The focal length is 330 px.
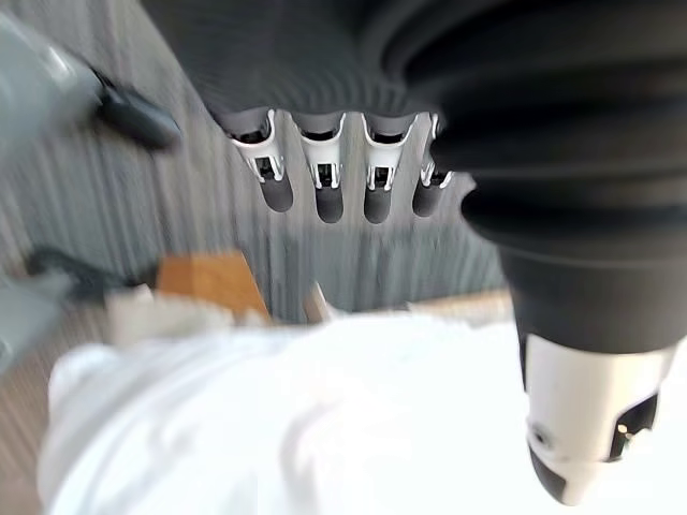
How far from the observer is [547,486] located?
0.082m

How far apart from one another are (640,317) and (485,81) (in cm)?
4.5

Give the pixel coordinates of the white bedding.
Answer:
(268, 429)

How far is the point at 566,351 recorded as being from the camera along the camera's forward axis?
0.064 m

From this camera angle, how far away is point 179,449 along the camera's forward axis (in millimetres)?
207

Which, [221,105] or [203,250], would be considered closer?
[221,105]

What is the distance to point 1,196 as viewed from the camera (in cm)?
51.2

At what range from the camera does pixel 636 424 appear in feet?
0.214

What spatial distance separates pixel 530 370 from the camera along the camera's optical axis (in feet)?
0.242

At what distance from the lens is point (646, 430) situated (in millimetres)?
66

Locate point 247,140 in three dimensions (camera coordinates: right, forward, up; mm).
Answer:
(-37, 120, 49)

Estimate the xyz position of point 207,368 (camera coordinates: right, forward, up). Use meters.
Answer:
(-0.108, 0.253, -0.069)

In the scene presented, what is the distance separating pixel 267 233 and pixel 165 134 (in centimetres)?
23.1

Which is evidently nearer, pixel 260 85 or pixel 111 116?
pixel 260 85

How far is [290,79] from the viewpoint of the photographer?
70 mm

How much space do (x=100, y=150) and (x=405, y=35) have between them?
25.12 inches

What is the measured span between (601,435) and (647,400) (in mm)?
11

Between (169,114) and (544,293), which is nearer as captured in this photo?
(544,293)
